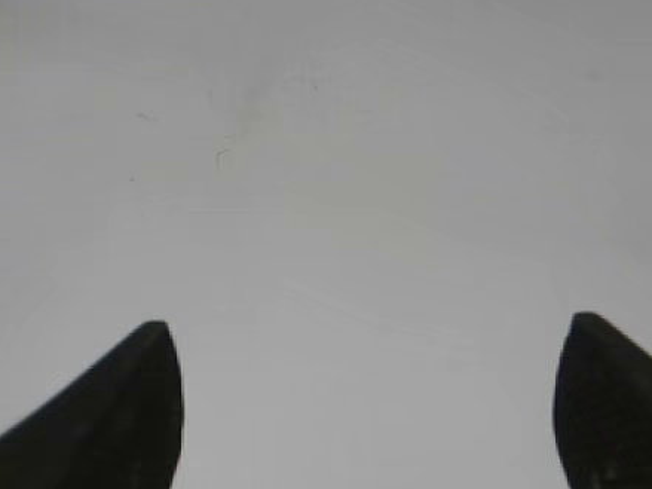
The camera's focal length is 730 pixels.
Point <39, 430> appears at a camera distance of 88 millimeters.
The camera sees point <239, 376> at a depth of 344 millimeters.
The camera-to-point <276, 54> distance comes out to 478 millimeters.
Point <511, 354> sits 351 millimeters from the camera.
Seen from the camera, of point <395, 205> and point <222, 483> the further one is point <395, 205>.
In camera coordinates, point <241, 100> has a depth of 451 millimeters.
